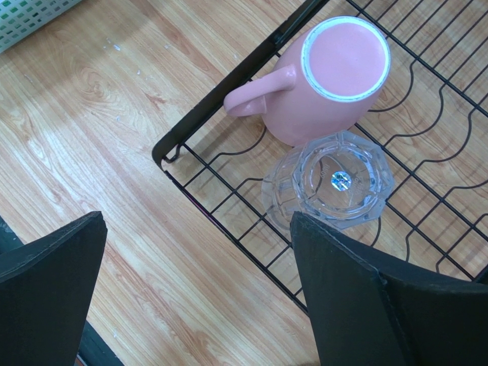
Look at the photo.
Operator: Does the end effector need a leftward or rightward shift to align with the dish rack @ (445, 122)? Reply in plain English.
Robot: The dish rack @ (445, 122)? right.
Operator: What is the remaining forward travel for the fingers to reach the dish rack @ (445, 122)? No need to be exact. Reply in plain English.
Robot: Approximately 174 millimeters.
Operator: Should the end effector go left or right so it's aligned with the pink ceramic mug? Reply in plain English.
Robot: Right, that's it.
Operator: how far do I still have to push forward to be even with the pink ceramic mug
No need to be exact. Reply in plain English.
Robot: 96 millimeters ahead.
